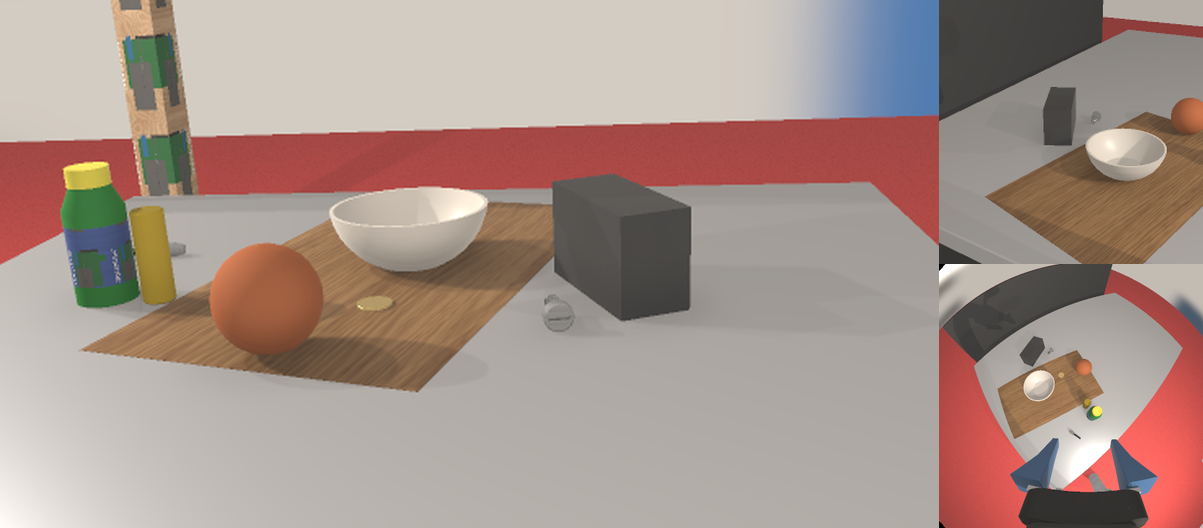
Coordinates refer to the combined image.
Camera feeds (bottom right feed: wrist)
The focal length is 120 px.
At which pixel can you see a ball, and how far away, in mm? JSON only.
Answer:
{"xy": [1083, 367], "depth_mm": 434}

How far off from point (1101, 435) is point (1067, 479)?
0.22m

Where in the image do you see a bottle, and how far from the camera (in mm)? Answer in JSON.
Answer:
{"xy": [1094, 413], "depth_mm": 352}

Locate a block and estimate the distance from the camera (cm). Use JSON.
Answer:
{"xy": [1032, 351], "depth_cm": 45.0}

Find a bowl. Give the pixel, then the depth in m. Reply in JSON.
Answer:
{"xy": [1038, 385], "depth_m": 0.475}

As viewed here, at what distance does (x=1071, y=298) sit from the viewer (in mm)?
720

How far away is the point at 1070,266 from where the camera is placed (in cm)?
43.8

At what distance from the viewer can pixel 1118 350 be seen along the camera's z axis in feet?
1.75

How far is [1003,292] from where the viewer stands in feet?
1.28

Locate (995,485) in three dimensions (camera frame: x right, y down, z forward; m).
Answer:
(-0.868, 0.961, 0.885)

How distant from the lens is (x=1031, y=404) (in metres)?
0.46

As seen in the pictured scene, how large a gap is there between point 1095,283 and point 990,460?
6.377ft

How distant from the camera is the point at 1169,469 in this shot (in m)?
0.90

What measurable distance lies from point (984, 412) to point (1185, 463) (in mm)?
2609

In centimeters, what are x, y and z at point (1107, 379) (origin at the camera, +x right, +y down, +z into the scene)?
(15.4, -6.9, 48.8)

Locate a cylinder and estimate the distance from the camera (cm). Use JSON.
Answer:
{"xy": [1087, 403], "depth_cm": 39.1}

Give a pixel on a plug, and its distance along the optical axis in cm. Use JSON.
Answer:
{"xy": [1073, 433], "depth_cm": 41.7}

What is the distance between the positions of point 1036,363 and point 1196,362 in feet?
9.11

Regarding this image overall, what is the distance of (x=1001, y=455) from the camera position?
989 millimetres

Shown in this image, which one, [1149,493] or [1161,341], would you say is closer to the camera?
[1161,341]

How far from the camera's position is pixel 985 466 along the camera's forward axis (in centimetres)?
94.2

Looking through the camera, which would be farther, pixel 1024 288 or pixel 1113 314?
pixel 1113 314

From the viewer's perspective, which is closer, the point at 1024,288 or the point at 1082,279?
the point at 1024,288
